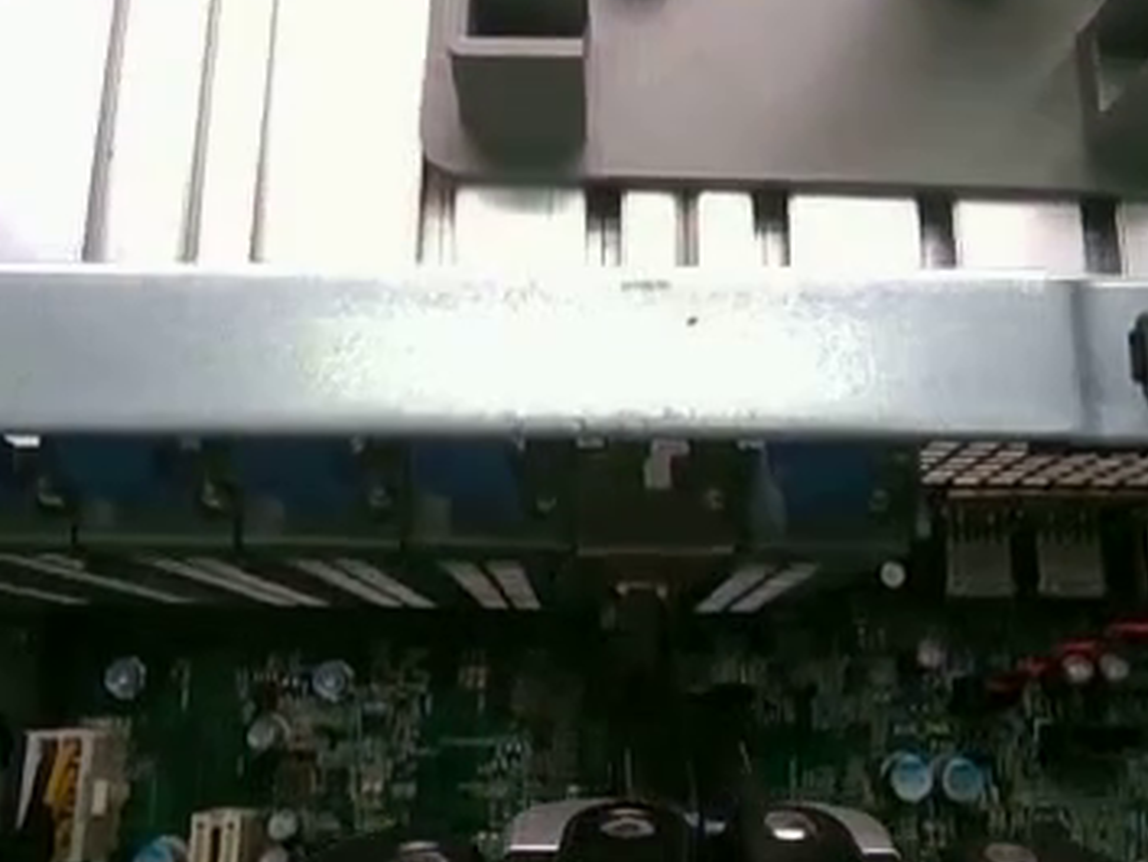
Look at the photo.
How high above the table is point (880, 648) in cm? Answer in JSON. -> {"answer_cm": 1.8}
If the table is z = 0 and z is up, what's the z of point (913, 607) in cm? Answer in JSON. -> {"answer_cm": 2.1}
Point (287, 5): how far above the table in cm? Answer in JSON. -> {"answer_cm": 0.0}
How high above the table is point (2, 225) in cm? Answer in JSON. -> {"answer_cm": 0.0}
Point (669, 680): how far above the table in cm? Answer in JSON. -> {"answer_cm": 1.8}
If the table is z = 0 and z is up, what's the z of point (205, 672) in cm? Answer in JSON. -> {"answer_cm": 1.8}
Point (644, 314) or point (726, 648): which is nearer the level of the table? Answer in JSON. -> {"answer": "point (726, 648)"}
